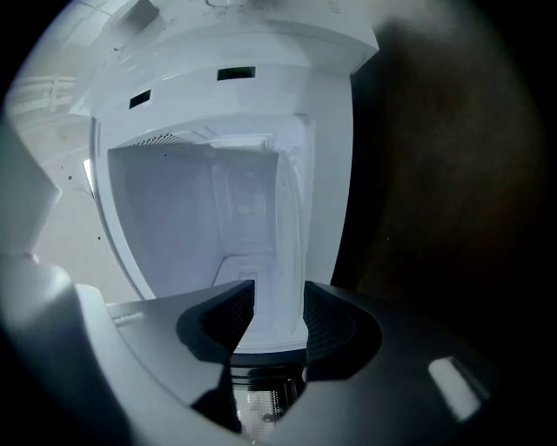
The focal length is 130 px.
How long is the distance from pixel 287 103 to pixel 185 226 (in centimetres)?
25.1

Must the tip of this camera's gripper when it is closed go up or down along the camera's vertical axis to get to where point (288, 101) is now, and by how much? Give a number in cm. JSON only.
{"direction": "up", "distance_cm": 13.1}

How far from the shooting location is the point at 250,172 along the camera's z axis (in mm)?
327

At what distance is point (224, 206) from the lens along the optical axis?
1.160ft

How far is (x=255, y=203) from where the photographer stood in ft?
1.181

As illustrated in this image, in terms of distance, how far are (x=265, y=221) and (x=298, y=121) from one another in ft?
1.018

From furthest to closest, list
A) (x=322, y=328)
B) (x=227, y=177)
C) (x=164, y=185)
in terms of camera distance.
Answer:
(x=227, y=177) > (x=164, y=185) > (x=322, y=328)

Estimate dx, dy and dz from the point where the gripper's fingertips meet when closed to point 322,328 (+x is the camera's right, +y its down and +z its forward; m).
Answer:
(0.035, 0.018, -0.038)

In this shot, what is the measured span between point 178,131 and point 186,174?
0.535 feet

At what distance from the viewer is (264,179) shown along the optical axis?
33.7cm

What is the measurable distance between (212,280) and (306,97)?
38.8cm

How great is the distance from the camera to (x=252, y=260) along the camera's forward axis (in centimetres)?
37.9

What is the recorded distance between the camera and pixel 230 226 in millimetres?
372

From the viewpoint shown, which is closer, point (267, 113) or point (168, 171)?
point (267, 113)

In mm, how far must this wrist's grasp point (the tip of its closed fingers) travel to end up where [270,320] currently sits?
161

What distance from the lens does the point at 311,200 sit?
0.094 meters

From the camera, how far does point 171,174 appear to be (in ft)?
0.557

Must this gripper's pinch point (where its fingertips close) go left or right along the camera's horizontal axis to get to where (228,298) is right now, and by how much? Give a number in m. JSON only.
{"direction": "left", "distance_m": 0.021}

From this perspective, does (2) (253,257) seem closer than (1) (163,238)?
No

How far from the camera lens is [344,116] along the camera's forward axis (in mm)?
75

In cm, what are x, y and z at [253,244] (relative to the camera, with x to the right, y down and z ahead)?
(-7.8, 7.8, 39.1)

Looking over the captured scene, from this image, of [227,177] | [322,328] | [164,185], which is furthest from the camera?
[227,177]

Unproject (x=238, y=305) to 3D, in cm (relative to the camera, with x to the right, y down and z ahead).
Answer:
(-2.6, 5.3, 7.1)

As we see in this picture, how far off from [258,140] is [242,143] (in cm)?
2.1

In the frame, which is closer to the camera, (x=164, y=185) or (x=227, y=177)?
(x=164, y=185)

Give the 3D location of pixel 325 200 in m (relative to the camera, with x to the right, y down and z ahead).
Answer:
(0.034, -0.013, 0.095)

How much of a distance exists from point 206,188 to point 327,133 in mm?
313
